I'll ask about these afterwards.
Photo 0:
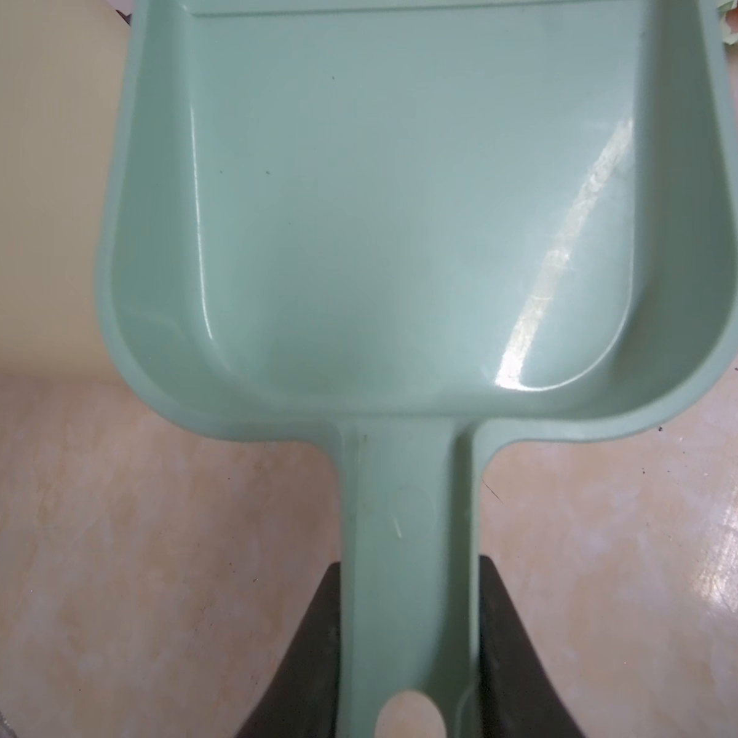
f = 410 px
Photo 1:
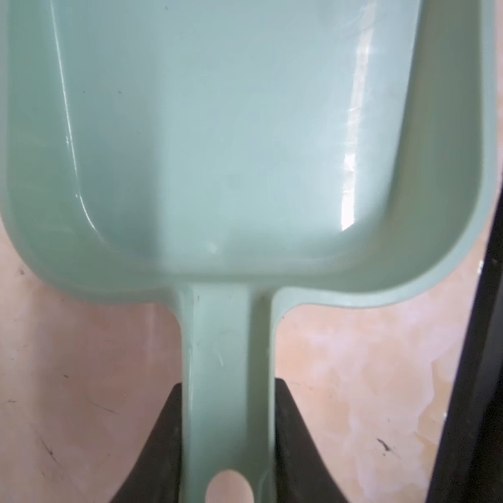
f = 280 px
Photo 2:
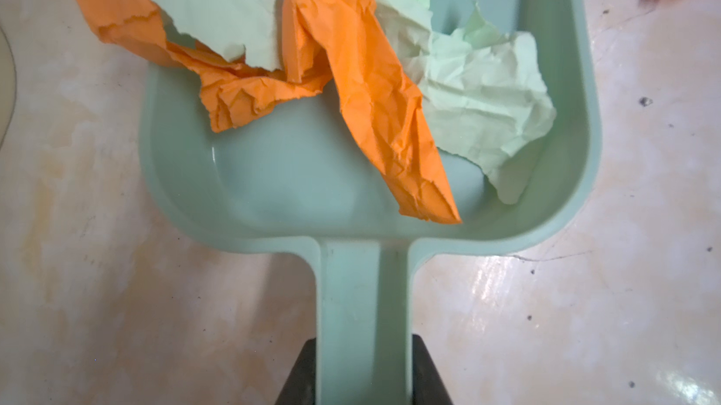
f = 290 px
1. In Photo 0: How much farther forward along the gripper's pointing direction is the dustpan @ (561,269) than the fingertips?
0.044 m.
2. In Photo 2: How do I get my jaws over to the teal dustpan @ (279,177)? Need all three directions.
Left 0.030 m, up 0.039 m and forward 0.048 m.
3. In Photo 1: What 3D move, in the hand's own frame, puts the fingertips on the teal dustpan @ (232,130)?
Right 0.005 m, up 0.075 m and forward 0.053 m.
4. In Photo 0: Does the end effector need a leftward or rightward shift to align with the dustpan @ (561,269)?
Right.
